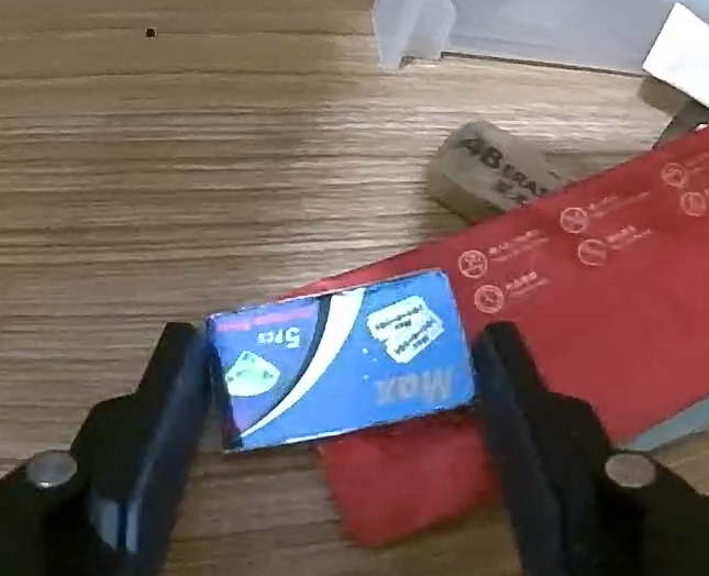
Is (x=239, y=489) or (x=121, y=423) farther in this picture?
(x=239, y=489)

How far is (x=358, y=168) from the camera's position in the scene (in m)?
0.164

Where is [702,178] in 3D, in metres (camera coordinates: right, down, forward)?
(0.081, -0.023, 0.140)

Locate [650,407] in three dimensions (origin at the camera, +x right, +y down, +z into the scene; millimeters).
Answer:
(57, 25, 121)

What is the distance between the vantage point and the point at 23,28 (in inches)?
6.37

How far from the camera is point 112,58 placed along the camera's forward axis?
0.537 feet

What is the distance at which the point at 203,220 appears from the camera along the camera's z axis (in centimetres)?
14.8

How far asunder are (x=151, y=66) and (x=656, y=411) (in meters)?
0.146

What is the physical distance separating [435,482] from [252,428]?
35 mm

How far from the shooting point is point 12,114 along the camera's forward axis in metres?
0.148

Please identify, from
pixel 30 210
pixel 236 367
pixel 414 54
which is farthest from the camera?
pixel 414 54

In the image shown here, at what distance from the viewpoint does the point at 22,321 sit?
12.7cm

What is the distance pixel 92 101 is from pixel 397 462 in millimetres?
112

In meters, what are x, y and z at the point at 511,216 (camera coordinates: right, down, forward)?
(0.034, -0.015, 0.142)

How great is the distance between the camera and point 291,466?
12.6 cm

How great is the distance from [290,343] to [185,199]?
1.97 inches

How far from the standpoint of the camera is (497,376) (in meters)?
0.108

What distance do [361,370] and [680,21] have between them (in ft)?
0.468

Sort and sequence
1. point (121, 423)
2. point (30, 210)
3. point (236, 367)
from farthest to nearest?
point (30, 210) → point (236, 367) → point (121, 423)

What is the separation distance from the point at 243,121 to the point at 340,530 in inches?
3.92

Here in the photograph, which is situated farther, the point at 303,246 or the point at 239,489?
the point at 303,246

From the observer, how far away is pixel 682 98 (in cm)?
20.8

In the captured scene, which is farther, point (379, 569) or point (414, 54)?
point (414, 54)
